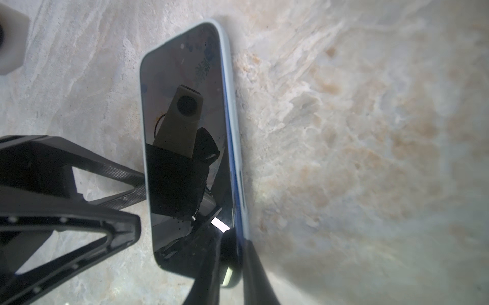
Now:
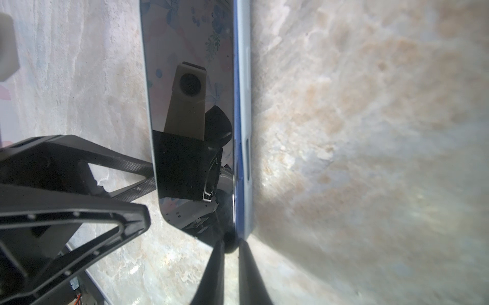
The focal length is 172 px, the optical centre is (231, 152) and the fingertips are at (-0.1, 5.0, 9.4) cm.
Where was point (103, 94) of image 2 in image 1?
[100, 122]
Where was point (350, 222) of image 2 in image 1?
[330, 283]
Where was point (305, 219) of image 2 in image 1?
[292, 276]
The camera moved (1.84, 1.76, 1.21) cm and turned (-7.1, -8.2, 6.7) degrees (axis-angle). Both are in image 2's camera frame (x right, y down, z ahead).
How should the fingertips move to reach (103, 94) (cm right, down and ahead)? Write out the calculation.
In image 1: (100, 122)
Lens distortion: small
Without the rotation = (100, 122) rotated by (7.1, 8.2, -6.7) degrees = (129, 117)
Disparity in x = 129 - 103 = 26 px
Pixels from centre = 129 - 231 = -102 px
Depth = (focal length × move right - pixels from centre × move ahead) / disparity = (172 × 1.84 - (-102) × 1.21) / 26 = (316.48 - (-123.42)) / 26 = 439.9 / 26 = 16.9 cm
Right of the camera ≈ -12.6 cm
Down from the camera ≈ -5.4 cm
Offset = (right, down, depth) - fingertips = (-12.6, -5.4, 16.9) - (-0.1, 5.0, 9.4) = (-12.5, -10.4, 7.5) cm
Between the fingers? no
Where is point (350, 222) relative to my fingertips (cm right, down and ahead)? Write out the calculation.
In image 1: (330, 283)
Lens distortion: small, but non-square pixels can throw off triangulation
Estimated depth ≈ 7.6 cm
Right of the camera ≈ 5.3 cm
Down from the camera ≈ 2.9 cm
Offset = (right, down, depth) - fingertips = (5.3, 2.9, 7.6) - (-0.1, 5.0, 9.4) = (5.4, -2.1, -1.8) cm
Between the fingers? no
